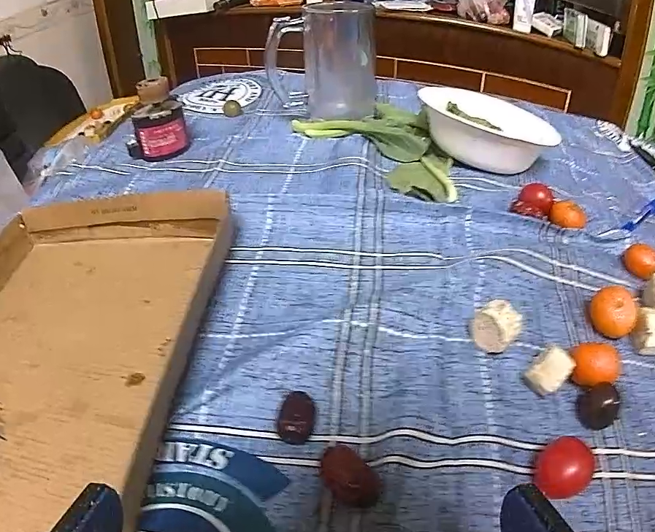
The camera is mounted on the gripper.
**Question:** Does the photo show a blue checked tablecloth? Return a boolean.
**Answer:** True

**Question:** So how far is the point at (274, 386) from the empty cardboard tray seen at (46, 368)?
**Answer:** 15 centimeters.

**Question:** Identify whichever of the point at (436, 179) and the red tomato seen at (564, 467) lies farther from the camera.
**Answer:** The point at (436, 179).

